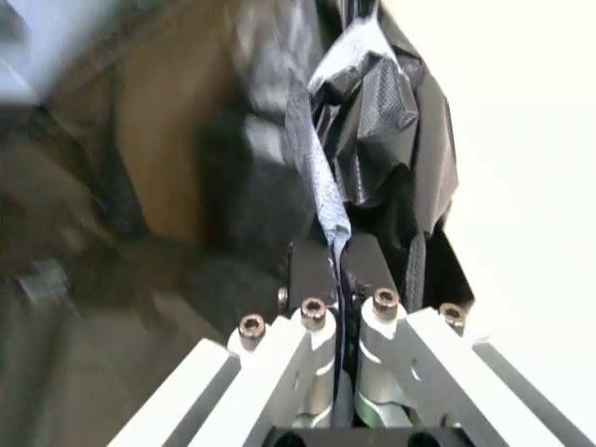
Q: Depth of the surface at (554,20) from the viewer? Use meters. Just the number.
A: 0.25
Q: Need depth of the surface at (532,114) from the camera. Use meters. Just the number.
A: 0.27
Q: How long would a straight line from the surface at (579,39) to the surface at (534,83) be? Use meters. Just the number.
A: 0.03
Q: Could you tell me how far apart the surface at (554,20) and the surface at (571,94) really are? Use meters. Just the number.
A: 0.05
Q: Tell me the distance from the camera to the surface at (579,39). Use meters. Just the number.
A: 0.24
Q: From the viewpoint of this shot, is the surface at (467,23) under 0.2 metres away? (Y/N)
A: N
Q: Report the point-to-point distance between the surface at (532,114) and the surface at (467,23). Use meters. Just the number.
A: 0.08
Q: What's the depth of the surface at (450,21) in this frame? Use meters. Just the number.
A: 0.28
